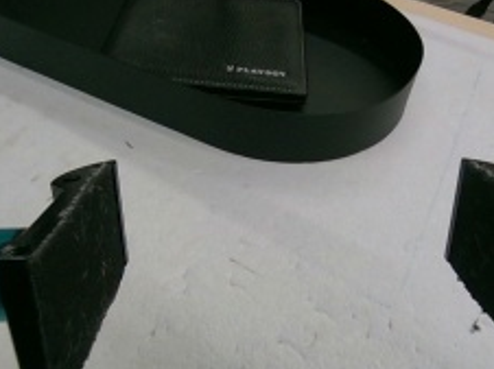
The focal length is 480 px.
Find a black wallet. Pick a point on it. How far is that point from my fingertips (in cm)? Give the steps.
Where the fingertips would meet: at (286, 243), depth ≈ 11.2 cm
Black wallet: at (219, 40), depth ≈ 27.2 cm
Ahead = object depth − fingertip depth = 27.2 − 11.2 = 16.0 cm
Right of the fingertips ≈ -2.5 cm
Down from the fingertips ≈ -10.7 cm
Total distance = √(ahead² + right² + down²) = √(16.0² + (-2.5)² + (-10.7)²) = 19.4 cm
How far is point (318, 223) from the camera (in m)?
0.21
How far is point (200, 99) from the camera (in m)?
0.22
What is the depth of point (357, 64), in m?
0.30
